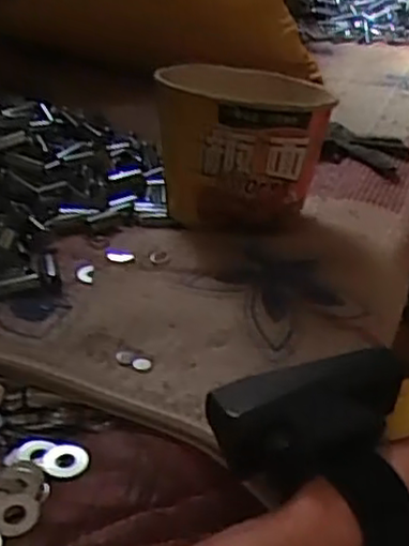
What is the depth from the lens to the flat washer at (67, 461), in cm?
38.8
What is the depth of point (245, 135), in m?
0.58
